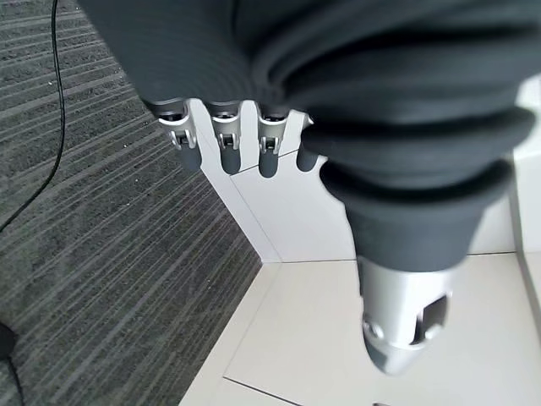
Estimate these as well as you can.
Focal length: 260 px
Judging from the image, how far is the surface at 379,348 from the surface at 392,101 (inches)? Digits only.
2.5
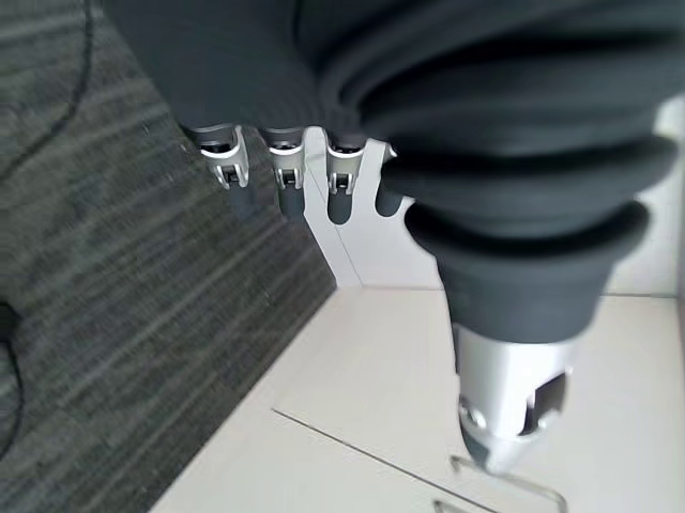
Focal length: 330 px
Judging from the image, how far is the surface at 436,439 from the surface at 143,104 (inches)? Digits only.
29.4
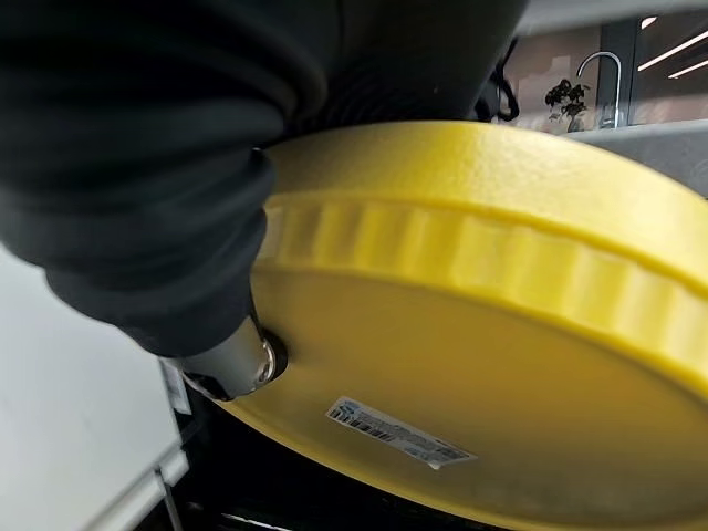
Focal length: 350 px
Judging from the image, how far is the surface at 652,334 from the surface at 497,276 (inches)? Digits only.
1.2
